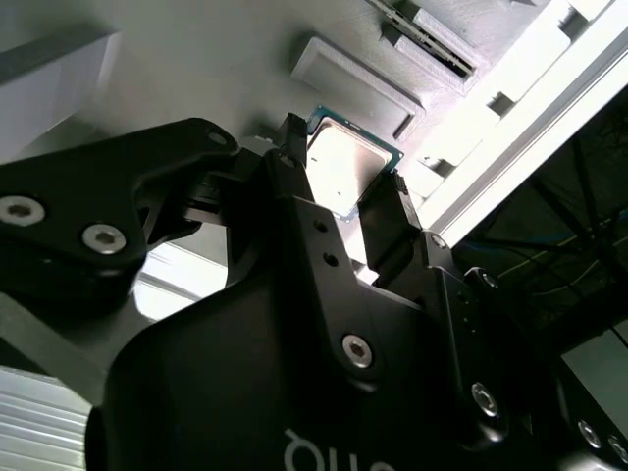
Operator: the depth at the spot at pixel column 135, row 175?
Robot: The camera is 8.1 cm from the spot at pixel column 135, row 175.
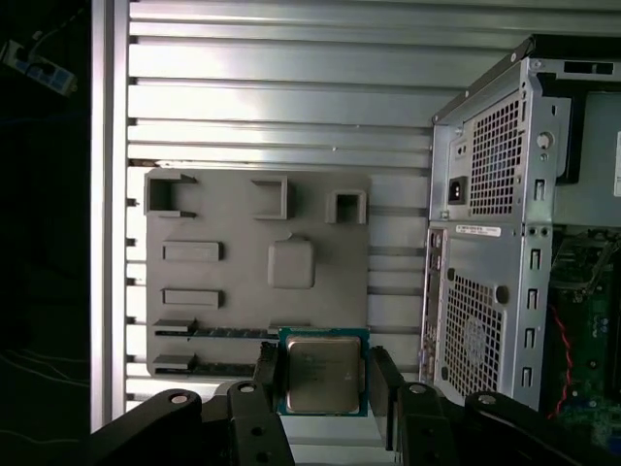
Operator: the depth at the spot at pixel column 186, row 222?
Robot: The camera is 37.6 cm from the spot at pixel column 186, row 222.
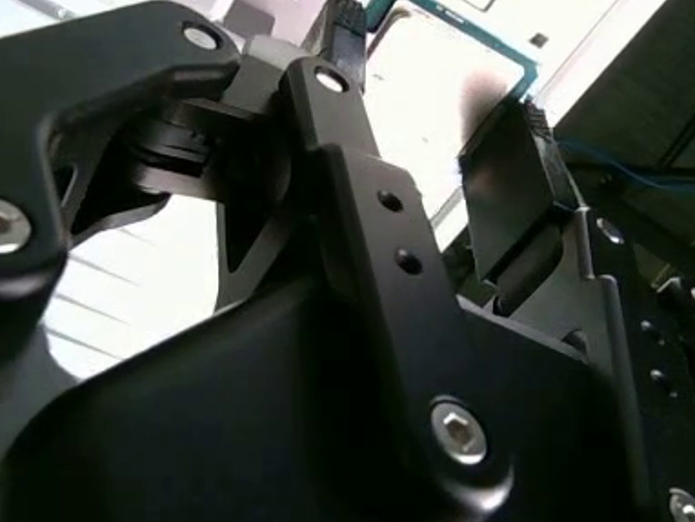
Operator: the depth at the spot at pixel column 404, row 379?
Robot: The camera is 7.0 cm from the spot at pixel column 404, row 379.
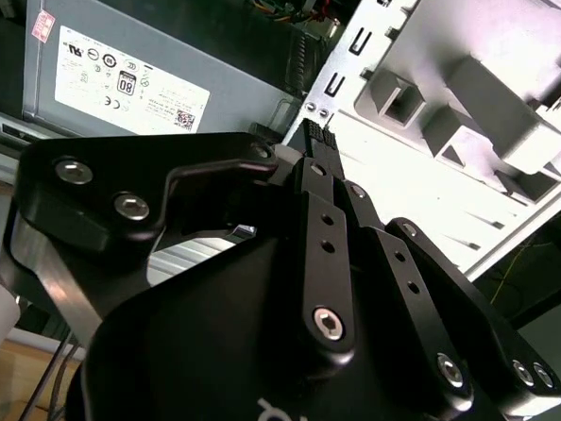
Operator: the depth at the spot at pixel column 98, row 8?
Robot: The camera is 17.6 cm from the spot at pixel column 98, row 8.
